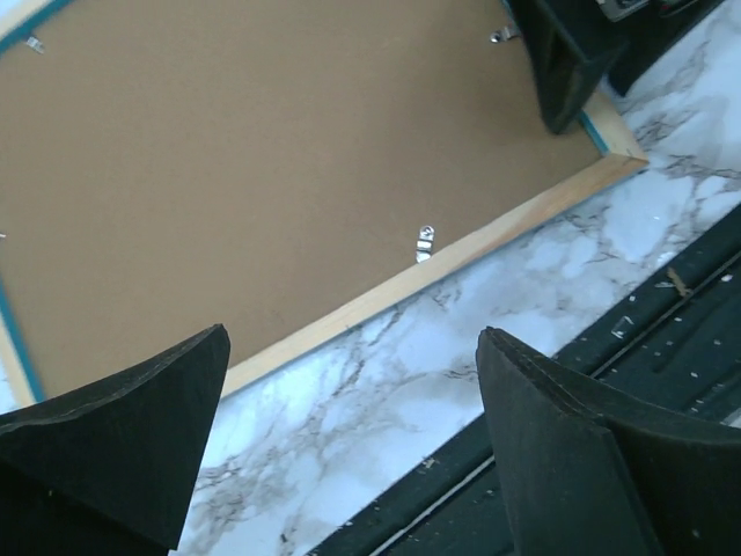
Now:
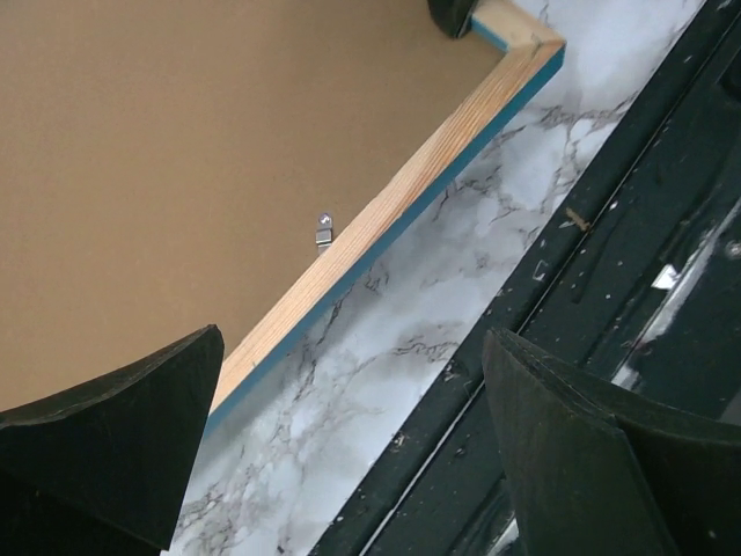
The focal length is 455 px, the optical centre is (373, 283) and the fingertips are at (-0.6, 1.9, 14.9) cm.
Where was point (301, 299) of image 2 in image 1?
[378, 300]
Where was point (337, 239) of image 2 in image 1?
[434, 255]
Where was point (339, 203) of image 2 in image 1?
[444, 223]
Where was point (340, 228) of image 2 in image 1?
[439, 246]
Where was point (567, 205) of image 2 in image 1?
[671, 265]
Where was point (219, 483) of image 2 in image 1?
[239, 456]
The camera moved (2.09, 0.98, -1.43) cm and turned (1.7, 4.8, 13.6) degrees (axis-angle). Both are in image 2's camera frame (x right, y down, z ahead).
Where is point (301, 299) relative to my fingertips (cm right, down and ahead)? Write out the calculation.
In image 1: (378, 300)
Lens distortion: small
With the camera's turn undone = (378, 300) rotated by (-1.7, -4.8, -13.6) degrees = (346, 316)
Disparity in x = 346 − 301 = 45 px
Pixels from centre = 346 − 373 = -27 px
Depth = (focal length × move right − pixels from centre × move ahead) / disparity = (455 × 2.09 − (-27) × (-1.43)) / 45 = (950.95 − 38.61) / 45 = 912.34 / 45 = 20.3 cm
Right of the camera = (x − centre x) × depth / focal length = (301 − 373) × 20.3 / 455 = -3.2 cm
Down from the camera = (y − centre y) × depth / focal length = (299 − 283) × 20.3 / 455 = 0.7 cm
From the fingertips = (right, down, depth) − fingertips = (-3.2, 0.7, 20.3) − (-0.6, 1.9, 14.9) = (-2.6, -1.2, 5.4) cm
Is that point where the fingertips would close? no
